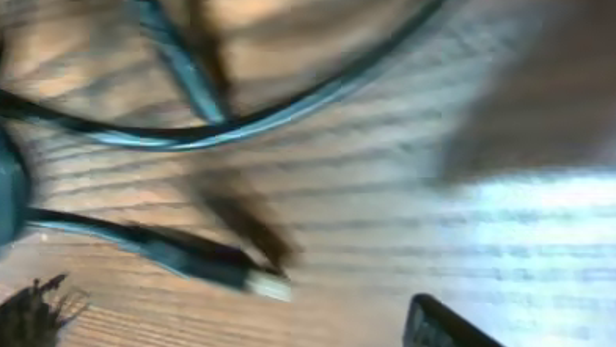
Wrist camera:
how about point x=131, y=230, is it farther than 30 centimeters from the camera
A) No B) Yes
A)
